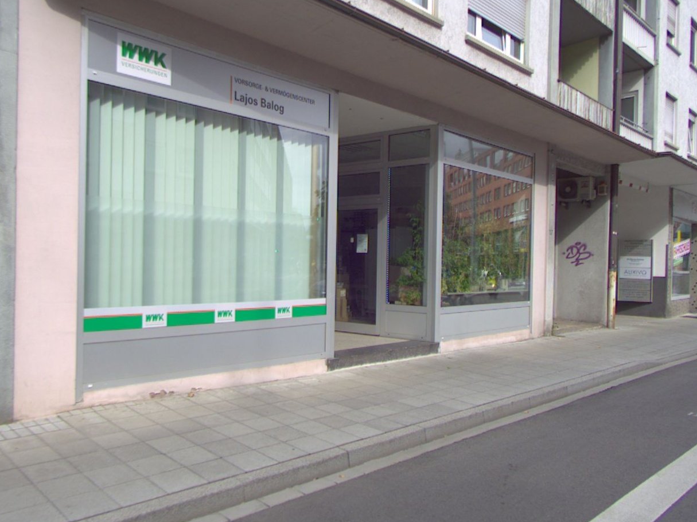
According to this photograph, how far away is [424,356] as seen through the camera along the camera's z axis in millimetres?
8250

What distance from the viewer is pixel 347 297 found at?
38.0 feet

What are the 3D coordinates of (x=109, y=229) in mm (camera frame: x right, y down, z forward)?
(-2210, -282, 5063)

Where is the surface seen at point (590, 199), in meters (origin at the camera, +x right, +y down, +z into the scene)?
(5.69, -1.40, 14.33)

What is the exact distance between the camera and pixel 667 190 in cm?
1795

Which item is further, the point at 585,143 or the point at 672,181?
the point at 672,181

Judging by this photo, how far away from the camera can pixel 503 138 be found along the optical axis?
10.4 metres

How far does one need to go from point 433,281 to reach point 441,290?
166 millimetres

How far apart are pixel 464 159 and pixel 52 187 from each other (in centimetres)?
652

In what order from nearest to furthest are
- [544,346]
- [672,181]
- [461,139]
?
1. [461,139]
2. [544,346]
3. [672,181]

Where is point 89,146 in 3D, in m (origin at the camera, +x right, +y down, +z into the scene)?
(-2.34, -1.00, 4.93)

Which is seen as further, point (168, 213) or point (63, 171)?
point (168, 213)

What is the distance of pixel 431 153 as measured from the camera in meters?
8.94

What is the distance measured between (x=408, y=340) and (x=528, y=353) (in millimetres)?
1933

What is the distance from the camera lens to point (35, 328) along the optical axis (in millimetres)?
4475

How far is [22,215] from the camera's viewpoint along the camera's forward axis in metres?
4.37

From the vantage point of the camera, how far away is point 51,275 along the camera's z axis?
456 cm

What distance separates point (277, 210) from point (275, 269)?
0.68 meters

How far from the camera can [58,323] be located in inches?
181

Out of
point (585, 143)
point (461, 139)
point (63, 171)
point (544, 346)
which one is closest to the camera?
point (63, 171)

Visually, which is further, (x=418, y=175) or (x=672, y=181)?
(x=672, y=181)

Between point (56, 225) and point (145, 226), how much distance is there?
0.94 metres

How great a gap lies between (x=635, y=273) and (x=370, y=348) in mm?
13353
